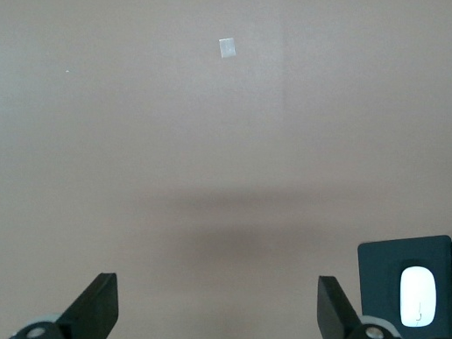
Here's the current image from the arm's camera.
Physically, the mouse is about 111 mm in length.
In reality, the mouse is 59 mm wide.
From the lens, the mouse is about 586 mm away.
